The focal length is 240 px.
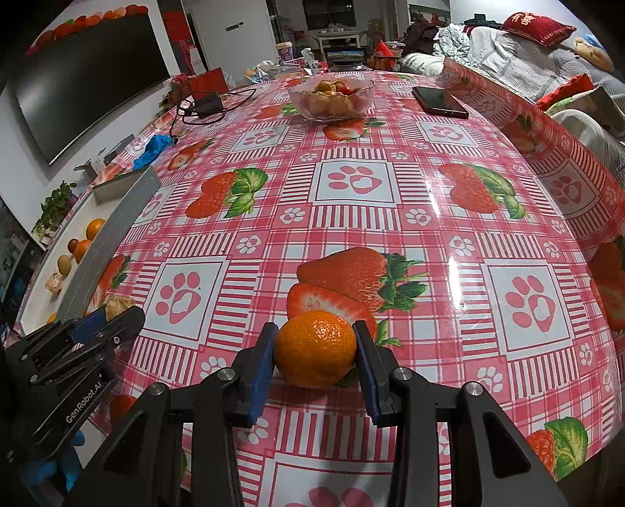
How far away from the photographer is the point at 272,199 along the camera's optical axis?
20.4cm

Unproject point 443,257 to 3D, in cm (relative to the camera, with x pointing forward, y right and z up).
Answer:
(14.5, 8.6, 0.6)

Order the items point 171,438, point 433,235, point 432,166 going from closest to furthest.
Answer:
point 171,438, point 433,235, point 432,166

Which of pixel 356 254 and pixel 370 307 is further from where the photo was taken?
pixel 356 254

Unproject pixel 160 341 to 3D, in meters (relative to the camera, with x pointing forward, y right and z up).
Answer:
(0.139, -0.109, -0.053)

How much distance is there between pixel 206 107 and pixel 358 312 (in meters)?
0.576

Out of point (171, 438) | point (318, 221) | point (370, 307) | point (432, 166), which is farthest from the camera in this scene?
point (432, 166)

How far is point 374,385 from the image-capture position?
0.233 ft

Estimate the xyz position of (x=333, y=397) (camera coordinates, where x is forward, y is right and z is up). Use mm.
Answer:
(108, 9, -66)

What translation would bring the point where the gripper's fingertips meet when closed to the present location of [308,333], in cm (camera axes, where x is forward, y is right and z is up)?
(-3.1, -0.4, 0.9)

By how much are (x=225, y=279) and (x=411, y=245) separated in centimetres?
13.1

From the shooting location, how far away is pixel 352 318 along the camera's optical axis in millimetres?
132

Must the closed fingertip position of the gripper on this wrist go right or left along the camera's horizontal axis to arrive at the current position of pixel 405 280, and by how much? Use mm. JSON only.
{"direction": "right", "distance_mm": 54}

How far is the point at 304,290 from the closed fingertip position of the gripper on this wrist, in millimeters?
29

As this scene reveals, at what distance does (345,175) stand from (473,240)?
0.124 metres

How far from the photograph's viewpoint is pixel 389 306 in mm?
133

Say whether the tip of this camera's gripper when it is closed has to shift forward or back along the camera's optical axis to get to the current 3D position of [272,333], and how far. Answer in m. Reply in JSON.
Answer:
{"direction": "back", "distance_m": 0.024}

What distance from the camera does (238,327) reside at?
0.455ft

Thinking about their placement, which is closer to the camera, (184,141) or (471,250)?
(471,250)

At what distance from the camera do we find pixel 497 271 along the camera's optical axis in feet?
0.432

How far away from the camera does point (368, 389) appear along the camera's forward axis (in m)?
0.075

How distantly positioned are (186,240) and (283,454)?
0.186m

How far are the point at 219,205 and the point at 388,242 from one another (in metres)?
0.158

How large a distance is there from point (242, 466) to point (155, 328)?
11.4cm

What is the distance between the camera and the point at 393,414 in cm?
6.2

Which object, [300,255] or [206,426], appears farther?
[300,255]

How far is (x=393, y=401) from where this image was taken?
0.066 m
